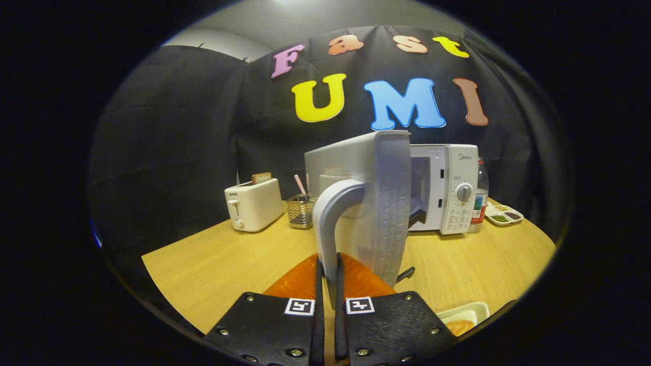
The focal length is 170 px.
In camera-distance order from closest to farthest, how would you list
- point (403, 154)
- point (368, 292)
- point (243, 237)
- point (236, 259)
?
point (368, 292), point (403, 154), point (236, 259), point (243, 237)

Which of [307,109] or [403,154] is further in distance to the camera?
[307,109]

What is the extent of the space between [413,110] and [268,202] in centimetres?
70.9

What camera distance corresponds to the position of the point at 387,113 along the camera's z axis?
0.608 meters

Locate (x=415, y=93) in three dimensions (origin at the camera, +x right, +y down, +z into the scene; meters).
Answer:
(0.367, -0.473, 0.532)

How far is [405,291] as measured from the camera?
0.202 metres

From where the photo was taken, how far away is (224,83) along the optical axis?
2.333 ft

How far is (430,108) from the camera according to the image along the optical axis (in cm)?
52.7

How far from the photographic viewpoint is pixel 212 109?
0.702 m

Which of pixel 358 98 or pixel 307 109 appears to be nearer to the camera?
pixel 358 98

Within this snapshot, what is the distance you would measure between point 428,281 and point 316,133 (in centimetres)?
76.5

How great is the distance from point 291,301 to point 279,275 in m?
0.258

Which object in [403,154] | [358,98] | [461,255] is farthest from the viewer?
[358,98]

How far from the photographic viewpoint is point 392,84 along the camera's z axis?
1.836ft

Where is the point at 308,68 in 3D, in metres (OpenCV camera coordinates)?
(-0.122, -0.777, 0.688)

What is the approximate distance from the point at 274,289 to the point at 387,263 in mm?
89

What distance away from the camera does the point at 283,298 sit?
0.066 metres

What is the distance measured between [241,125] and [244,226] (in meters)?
0.773

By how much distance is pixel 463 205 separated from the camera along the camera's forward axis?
0.284 metres

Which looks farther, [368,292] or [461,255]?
[461,255]

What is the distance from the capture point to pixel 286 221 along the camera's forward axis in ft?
1.842

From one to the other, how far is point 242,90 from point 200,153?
2.003 ft

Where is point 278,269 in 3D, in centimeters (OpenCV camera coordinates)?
(-10.7, 19.0, 29.5)
